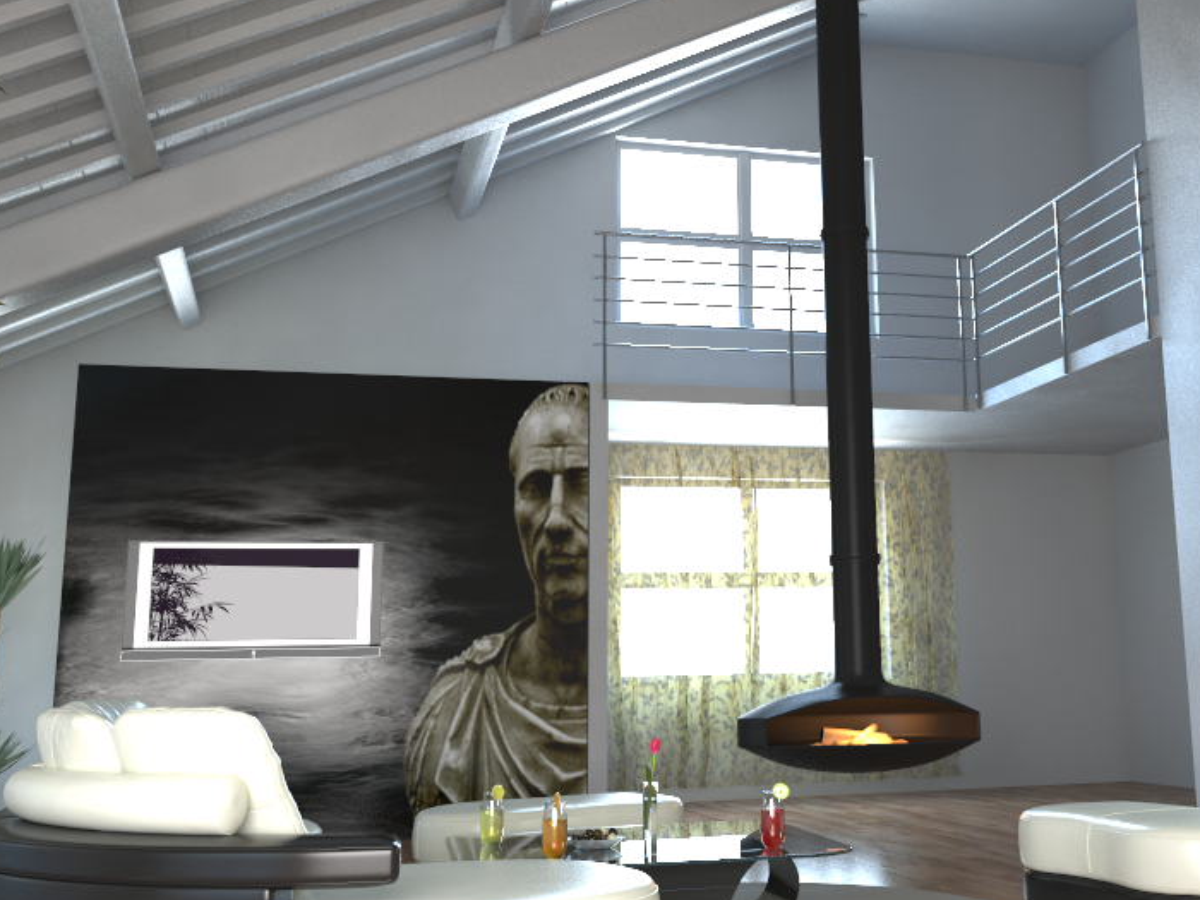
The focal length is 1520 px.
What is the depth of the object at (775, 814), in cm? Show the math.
Endpoints: (777, 782), (770, 854)
Actual size ≈ 22.5 cm
Apparent size = √((777 - 770)² + (854 - 782)²) = 72 px
Distance from the camera = focal length × actual size / apparent size = 1520 × 22.5 / 72 = 475.0 cm
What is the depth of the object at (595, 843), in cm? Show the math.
Endpoints: (568, 841), (621, 841)
Actual size ≈ 17.0 cm
Apparent size = 621 - 568 = 53 px
Distance from the camera = focal length × actual size / apparent size = 1520 × 17.0 / 53 = 487.5 cm
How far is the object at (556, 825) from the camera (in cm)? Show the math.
Endpoints: (554, 793), (554, 859)
Actual size ≈ 19.8 cm
Apparent size = 859 - 793 = 66 px
Distance from the camera = focal length × actual size / apparent size = 1520 × 19.8 / 66 = 456.0 cm
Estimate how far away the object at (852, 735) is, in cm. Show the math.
Endpoints: (820, 743), (893, 739)
Actual size ≈ 34.9 cm
Apparent size = √((893 - 820)² + (743 - 739)²) = 73 px
Distance from the camera = focal length × actual size / apparent size = 1520 × 34.9 / 73 = 726.7 cm
